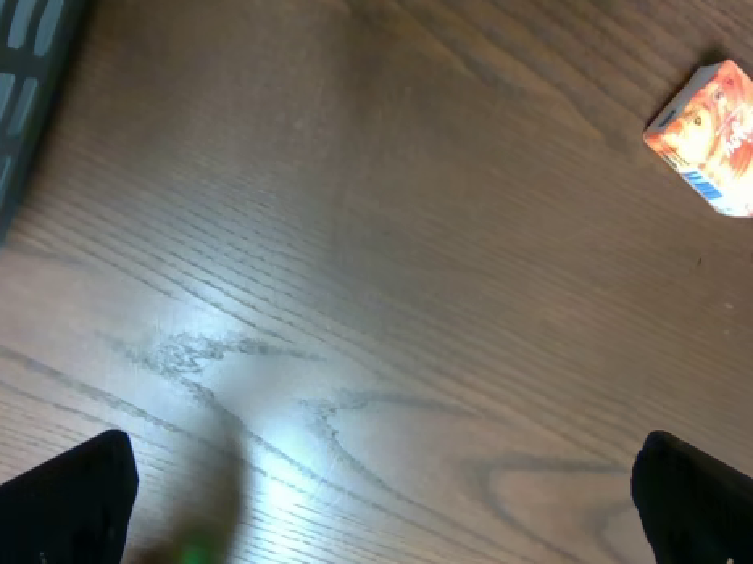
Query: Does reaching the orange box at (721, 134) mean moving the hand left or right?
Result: Right
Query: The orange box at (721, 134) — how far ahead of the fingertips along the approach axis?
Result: 21.3 centimetres
